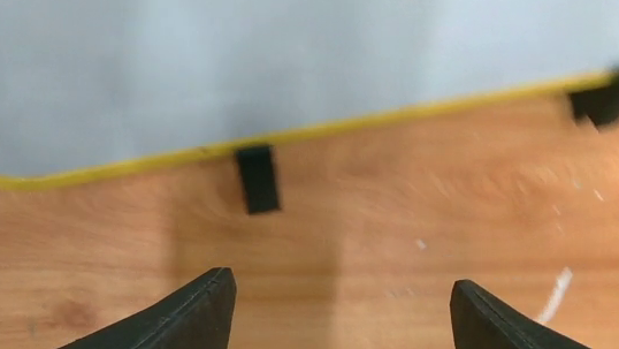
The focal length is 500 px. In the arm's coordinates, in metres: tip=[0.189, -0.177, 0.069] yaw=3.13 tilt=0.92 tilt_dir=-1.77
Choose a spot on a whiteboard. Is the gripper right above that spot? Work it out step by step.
Whiteboard: pixel (244, 65)
Going straight down, the gripper lands at: (307, 272)
Gap right in the image ≈ -0.030 m
Gap up in the image ≈ 0.066 m
Image right, in the arm's axes = (cos(yaw), sin(yaw)) = (cos(3.13), sin(3.13)) = (-1.000, 0.012)
Image up, in the arm's axes = (-sin(yaw), cos(yaw)) = (-0.012, -1.000)
Move = gap right · image right + gap up · image up = -0.030 · (-1.000, 0.012) + 0.066 · (-0.012, -1.000) = (0.029, -0.066) m
Target = tip + move = (0.189, -0.177) + (0.029, -0.066) = (0.218, -0.243) m
Distance to move = √(0.029² + (-0.066)²) = 0.072 m
Lined up (within 0.02 m)? 0.072 ≥ 0.02, so no
